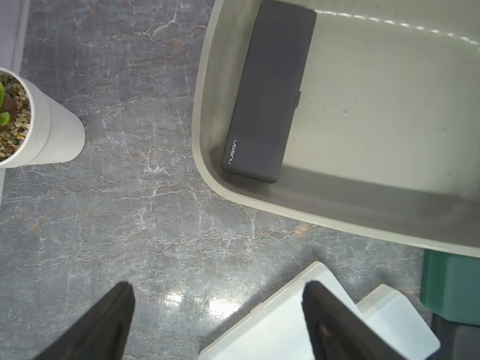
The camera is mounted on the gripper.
(1) With respect to the gripper, is the small succulent pot at 52,135 located on the left or on the right?
Solution: left
(2) How far into the scene is the small succulent pot at 52,135, counting from the camera in inches?
Solution: 8.6 inches
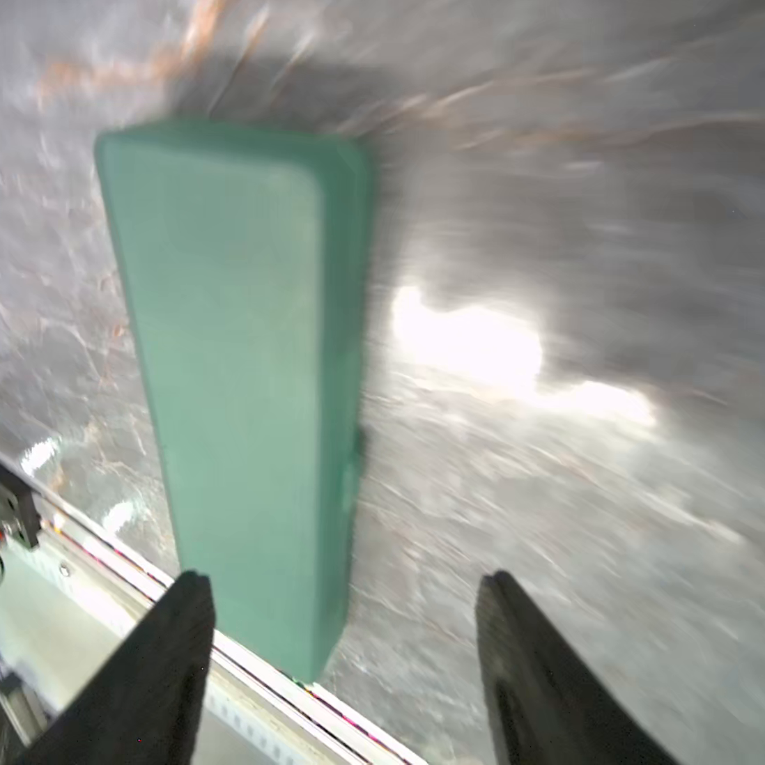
(3) With respect to the gripper, is the green case at 241,209 located on the left or on the right?
Solution: left
(4) How far into the scene is the green case at 241,209, counting from the camera in inches?
Solution: 4.1 inches
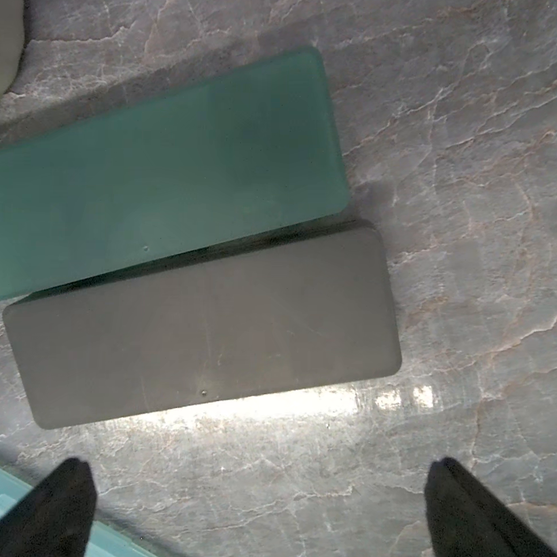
(5) With respect to the gripper, is the green case at 208,165 located on the left or on the right?
Solution: left
(6) How far into the scene is the green case at 208,165, counting from the camera in inches?
Solution: 6.7 inches
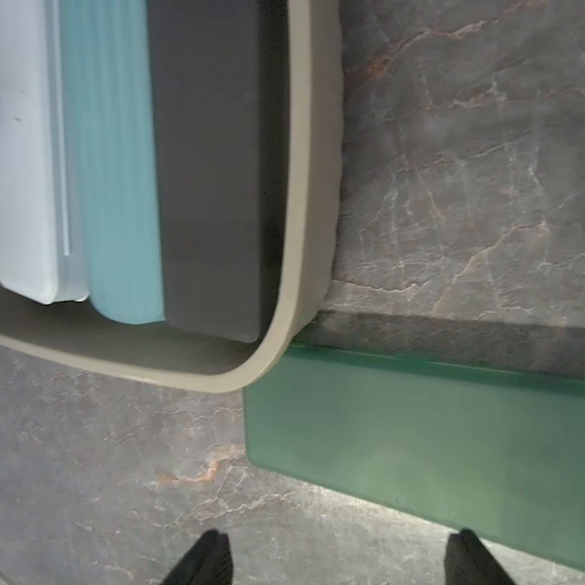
(7) With respect to the gripper, is the green case at 528,458 located on the left or on the right?
Solution: right
(8) How far into the scene is the green case at 528,458, counting from the camera in inches?
Solution: 6.0 inches
